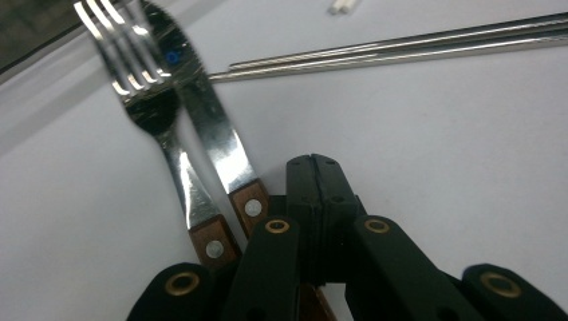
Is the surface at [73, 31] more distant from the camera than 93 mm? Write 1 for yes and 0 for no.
1
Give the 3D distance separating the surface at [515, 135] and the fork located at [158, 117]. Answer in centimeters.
roughly 14.7 cm
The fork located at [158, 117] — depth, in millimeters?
Close to 119 mm.
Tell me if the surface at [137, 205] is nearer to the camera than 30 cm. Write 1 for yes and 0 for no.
1
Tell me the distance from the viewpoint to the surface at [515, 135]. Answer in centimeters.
It's roughly 11.9 cm from the lens.
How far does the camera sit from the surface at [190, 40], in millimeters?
135 mm from the camera.
